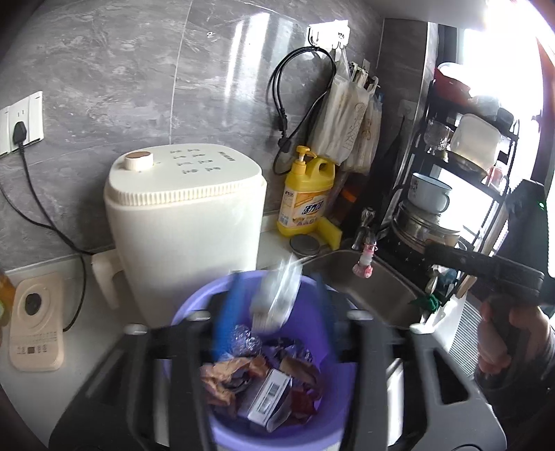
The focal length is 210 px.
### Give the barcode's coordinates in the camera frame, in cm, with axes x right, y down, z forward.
(-0.7, 16.8, 15.7)

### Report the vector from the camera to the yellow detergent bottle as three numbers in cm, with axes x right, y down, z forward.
(7.7, -6.1, 51.8)

